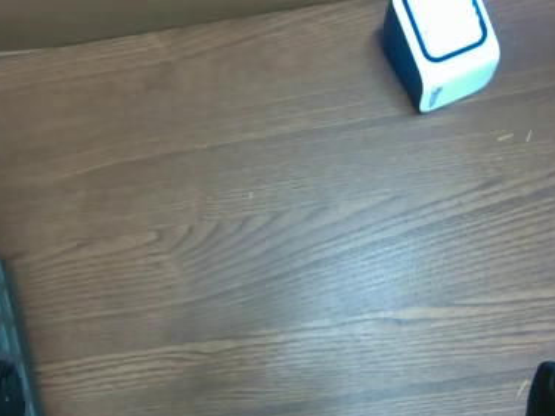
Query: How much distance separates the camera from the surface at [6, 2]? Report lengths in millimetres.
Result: 557 mm, roughly.
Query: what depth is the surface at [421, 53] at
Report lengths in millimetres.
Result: 490 mm.
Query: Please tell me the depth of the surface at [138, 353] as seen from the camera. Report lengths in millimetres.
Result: About 484 mm.
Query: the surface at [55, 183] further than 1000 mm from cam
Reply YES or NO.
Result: NO
